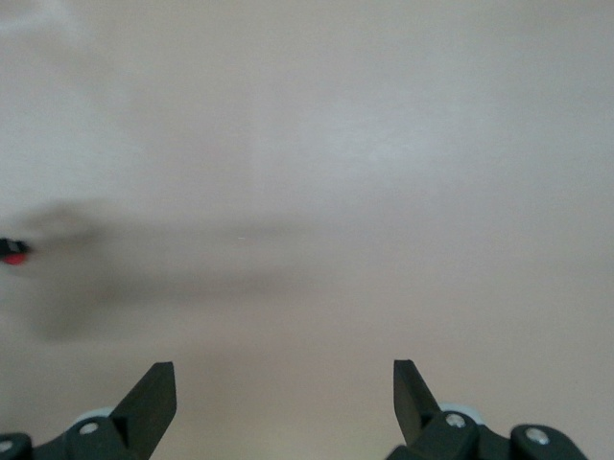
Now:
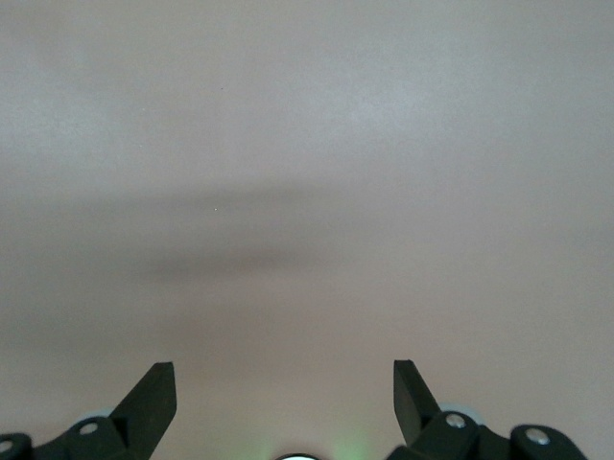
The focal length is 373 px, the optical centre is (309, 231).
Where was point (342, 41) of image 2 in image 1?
[364, 89]
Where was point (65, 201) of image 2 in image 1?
[100, 227]
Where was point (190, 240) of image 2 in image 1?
[216, 266]
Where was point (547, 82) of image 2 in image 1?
[547, 130]
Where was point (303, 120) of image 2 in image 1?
[327, 158]
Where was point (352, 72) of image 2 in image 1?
[372, 116]
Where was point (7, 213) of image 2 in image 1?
[43, 237]
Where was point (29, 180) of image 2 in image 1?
[67, 207]
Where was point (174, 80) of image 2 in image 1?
[210, 120]
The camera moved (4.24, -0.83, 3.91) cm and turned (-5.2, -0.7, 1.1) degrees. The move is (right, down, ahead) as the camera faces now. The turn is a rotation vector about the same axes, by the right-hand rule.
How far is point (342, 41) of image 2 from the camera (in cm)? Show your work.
Match in image 1: (364, 89)
Lens distortion: small
With the camera's turn undone = (364, 89) rotated by (5.2, 0.7, -1.1) degrees = (368, 47)
Disparity in x = 368 − 342 = 26 px
Pixels from centre = 368 − 309 = 59 px
Depth = (focal length × move right − pixels from centre × move ahead) ÷ disparity = (373 × 4.24 − 59 × 3.91) ÷ 26 = (1581.52 − 230.69) ÷ 26 = 1350.83 ÷ 26 = 52.0 cm
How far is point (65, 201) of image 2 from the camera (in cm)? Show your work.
Match in image 1: (100, 227)
Lens distortion: small
With the camera's turn undone = (100, 227) rotated by (5.2, 0.7, -1.1) degrees = (105, 197)
Disparity in x = 105 − 65 = 40 px
Pixels from centre = 105 − 309 = -204 px
Depth = (focal length × move right − pixels from centre × move ahead) ÷ disparity = (373 × 4.24 − (-204) × 3.91) ÷ 40 = (1581.52 − (-797.64)) ÷ 40 = 2379.16 ÷ 40 = 59.5 cm
